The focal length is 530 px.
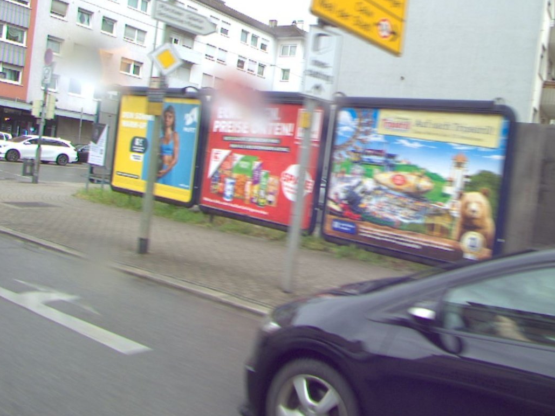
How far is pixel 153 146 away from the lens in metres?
14.9

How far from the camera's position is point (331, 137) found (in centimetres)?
1080

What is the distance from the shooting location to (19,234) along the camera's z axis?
1021 centimetres

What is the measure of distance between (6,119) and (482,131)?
48207mm

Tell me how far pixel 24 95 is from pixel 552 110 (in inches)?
1465

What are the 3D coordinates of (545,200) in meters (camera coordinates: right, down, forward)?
(4.25, -0.12, 7.96)

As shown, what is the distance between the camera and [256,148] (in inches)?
483

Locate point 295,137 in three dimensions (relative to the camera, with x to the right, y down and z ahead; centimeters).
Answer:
(41, -146, 1150)

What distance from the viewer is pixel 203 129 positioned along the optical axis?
13536 mm

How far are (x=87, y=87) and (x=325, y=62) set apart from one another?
143ft

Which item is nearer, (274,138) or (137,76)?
(274,138)

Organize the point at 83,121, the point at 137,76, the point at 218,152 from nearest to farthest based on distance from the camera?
the point at 218,152 → the point at 83,121 → the point at 137,76

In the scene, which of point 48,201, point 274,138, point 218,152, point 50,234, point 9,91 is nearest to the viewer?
point 50,234

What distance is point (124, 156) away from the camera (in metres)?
15.8

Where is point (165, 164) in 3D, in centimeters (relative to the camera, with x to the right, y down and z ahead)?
(-285, -111, 1454)

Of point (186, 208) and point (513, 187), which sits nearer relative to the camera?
point (513, 187)

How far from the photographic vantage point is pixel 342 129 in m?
10.6

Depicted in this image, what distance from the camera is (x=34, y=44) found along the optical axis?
43.2m

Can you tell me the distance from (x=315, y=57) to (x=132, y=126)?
9852mm

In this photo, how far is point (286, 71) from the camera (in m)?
64.7

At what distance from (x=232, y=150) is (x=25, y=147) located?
70.2ft

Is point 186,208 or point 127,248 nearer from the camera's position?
point 127,248

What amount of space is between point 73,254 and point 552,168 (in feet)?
25.0
